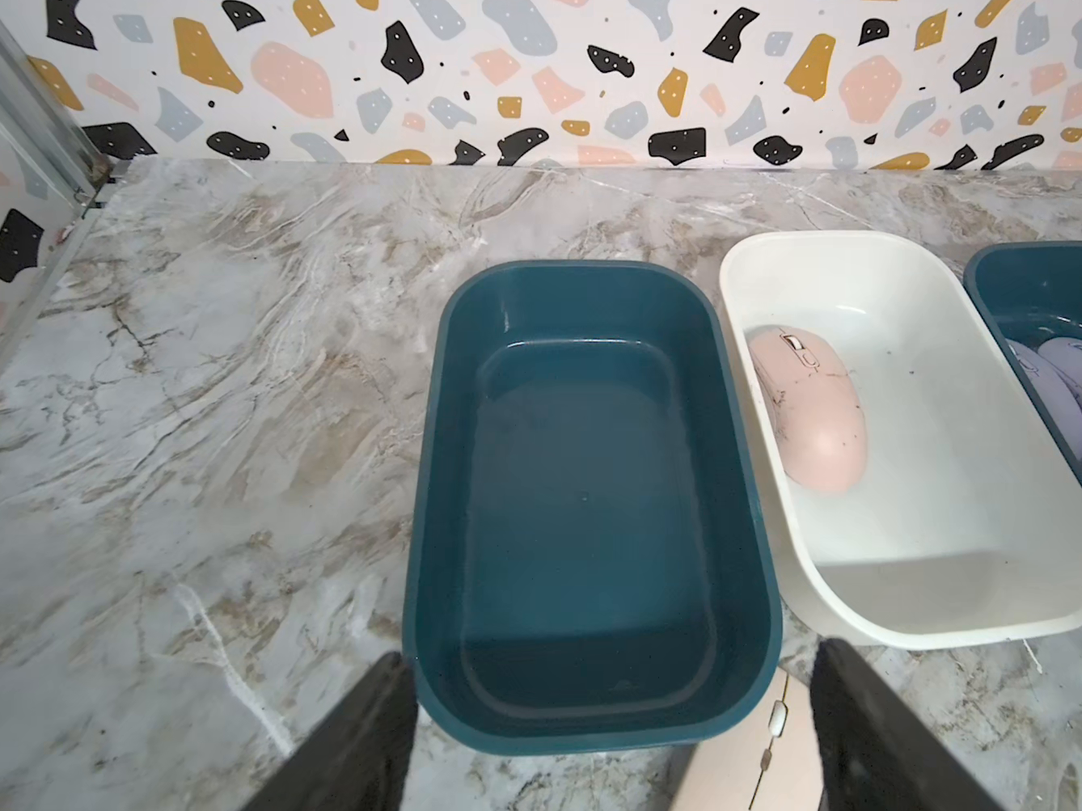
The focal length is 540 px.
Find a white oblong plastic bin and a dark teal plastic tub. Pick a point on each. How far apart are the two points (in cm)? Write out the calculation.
White oblong plastic bin: pixel (961, 547), depth ≈ 32.3 cm
Dark teal plastic tub: pixel (593, 601), depth ≈ 29.4 cm
Difference in the image plane ≈ 21.9 cm
Depth difference = 32.3 − 29.4 = 2.9 cm
Straight-line distance = √(difference in the image plane² + depth difference²) = √(21.9² + 2.9²) = 22.1 cm
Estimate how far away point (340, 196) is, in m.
0.45
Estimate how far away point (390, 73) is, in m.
0.44
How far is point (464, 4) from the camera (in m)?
0.41
